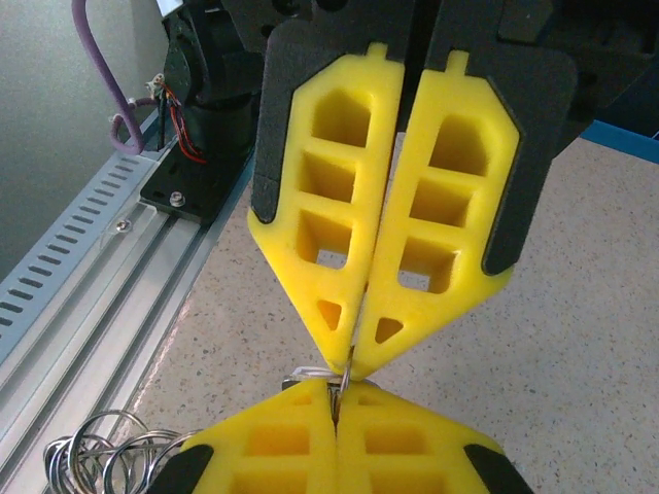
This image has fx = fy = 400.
### What depth does the camera see the spot at pixel (485,78) at, in metres?
0.070 meters

### Distance of the spot at pixel (547,129) from the lens, in metres?
0.069 meters

### How far is the spot at pixel (90,160) from the spot at pixel (487,380), in metres?
0.411 meters

### Depth estimate for the spot at pixel (487,380), please. Answer in metres.
0.334 meters

